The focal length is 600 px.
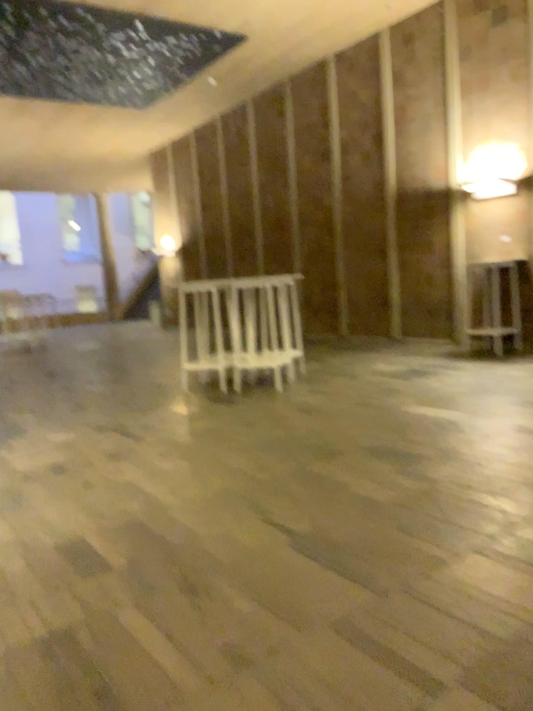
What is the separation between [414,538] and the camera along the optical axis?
2502mm

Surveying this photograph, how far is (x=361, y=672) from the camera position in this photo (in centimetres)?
171

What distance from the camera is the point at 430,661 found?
1740 mm

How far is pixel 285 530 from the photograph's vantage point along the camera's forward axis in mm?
2680

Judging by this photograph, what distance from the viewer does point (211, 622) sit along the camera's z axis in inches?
78.8

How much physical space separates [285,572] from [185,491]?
107cm

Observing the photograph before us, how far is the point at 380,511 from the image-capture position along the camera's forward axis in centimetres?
281

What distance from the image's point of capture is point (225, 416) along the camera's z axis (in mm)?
4797

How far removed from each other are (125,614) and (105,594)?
174 millimetres

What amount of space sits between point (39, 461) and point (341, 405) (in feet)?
7.68

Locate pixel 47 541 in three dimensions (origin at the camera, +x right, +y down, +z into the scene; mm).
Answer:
(-988, 878, 2705)

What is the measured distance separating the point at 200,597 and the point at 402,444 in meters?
2.00

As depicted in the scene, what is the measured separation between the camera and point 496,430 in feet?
13.0

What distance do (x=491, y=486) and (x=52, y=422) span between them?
3474 mm

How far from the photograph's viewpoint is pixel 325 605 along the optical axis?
2.06m

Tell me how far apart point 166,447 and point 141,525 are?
1.28 m

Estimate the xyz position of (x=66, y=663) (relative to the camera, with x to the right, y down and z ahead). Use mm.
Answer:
(-611, 972, 1836)

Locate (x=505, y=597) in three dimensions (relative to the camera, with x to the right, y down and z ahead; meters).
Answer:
(0.82, 0.85, 2.05)
